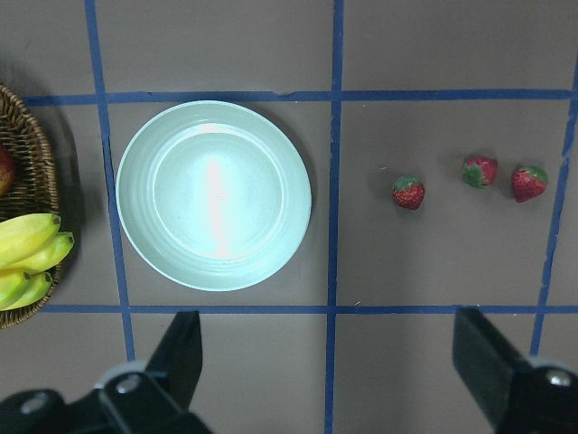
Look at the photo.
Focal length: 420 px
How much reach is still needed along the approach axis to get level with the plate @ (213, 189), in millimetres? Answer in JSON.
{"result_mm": 291}
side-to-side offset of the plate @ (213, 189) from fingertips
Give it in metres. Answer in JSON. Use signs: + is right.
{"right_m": -0.105}
